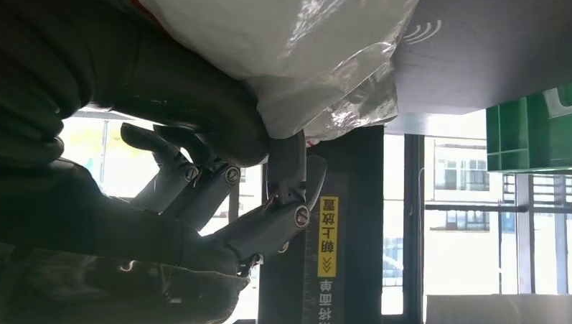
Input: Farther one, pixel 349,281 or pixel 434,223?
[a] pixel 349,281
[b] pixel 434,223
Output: [b] pixel 434,223
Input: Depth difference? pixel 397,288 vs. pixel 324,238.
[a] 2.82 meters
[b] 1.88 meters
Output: [a] 2.82 meters
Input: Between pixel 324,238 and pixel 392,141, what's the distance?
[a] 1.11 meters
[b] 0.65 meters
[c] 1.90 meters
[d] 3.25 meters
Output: [d] 3.25 meters
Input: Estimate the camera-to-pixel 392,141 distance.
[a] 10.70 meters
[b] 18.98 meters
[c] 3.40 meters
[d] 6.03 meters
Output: [c] 3.40 meters
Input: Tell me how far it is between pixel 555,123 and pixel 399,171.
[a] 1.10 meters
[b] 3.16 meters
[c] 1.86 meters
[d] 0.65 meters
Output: [b] 3.16 meters
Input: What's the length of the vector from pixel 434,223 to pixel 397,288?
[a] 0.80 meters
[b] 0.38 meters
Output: [a] 0.80 meters
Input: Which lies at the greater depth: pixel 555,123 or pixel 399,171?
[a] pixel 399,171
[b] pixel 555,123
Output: [a] pixel 399,171
